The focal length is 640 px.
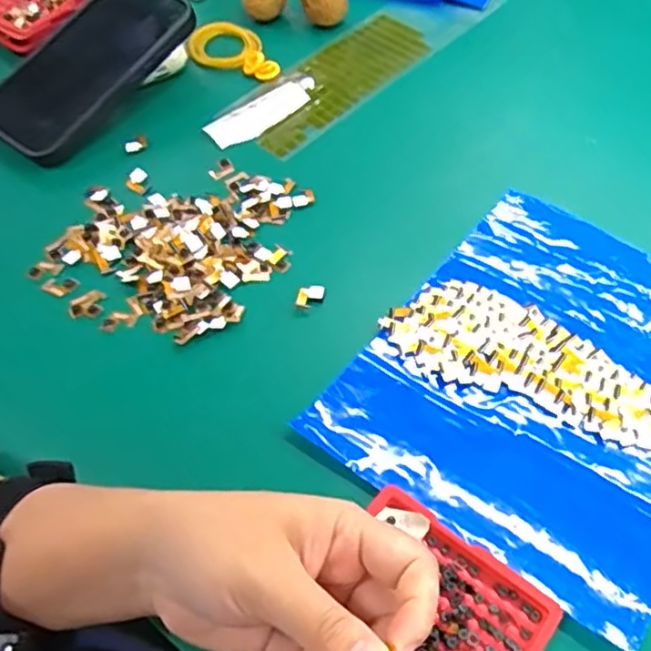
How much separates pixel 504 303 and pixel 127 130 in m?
0.291

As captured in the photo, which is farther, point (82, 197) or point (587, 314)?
point (82, 197)

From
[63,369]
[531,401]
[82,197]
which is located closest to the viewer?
[531,401]

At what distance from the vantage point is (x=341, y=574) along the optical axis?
237 mm

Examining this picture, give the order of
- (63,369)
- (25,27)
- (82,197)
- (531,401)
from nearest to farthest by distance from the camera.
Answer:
(531,401) < (63,369) < (82,197) < (25,27)

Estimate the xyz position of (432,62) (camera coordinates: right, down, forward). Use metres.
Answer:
(0.090, -0.212, 0.526)

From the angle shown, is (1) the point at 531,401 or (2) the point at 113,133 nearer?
(1) the point at 531,401

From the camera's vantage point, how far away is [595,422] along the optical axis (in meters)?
0.321

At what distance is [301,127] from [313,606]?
367 millimetres

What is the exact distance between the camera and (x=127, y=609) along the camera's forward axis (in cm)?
25.5

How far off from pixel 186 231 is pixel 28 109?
16.0cm

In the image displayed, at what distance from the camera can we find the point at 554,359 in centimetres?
34.7

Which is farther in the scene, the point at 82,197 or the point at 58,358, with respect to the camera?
the point at 82,197

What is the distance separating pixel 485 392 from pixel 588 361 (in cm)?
6.2

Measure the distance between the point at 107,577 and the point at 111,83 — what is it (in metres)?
0.354

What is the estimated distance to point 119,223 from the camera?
43.2cm

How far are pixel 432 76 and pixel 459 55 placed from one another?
1.44 inches

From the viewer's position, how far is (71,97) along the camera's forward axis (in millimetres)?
481

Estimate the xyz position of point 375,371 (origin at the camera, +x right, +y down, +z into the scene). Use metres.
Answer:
(0.029, 0.026, 0.357)

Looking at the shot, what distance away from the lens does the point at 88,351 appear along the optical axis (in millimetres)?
379

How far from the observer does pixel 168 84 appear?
0.517 m

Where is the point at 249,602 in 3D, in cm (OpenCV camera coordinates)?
(-2.5, 9.4, 21.5)

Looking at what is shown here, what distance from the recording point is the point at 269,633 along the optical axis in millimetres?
250
